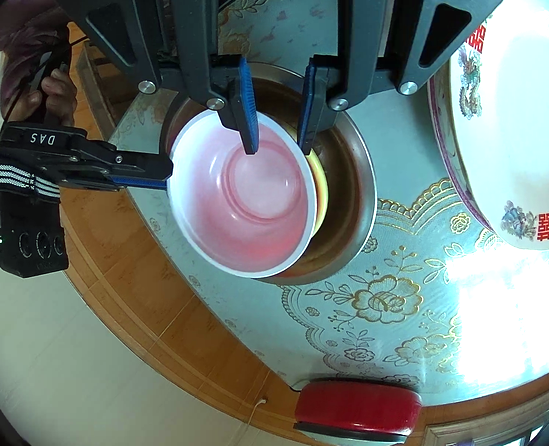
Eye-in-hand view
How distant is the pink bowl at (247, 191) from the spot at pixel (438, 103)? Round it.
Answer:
0.15 metres
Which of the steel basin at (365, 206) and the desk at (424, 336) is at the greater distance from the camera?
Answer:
The desk
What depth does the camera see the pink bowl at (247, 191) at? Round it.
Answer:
0.18 metres
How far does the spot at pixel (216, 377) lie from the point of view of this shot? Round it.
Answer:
1.10 metres
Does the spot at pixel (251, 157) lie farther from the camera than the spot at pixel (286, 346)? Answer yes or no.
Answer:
No
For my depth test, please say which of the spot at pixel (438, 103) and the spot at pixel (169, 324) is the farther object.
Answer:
The spot at pixel (169, 324)
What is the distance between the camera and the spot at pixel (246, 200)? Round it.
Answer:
0.18 metres
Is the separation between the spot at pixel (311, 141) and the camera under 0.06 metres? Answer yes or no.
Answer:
No
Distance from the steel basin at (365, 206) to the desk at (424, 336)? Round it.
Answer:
0.27 metres
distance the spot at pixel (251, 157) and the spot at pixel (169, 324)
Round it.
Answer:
1.12 metres
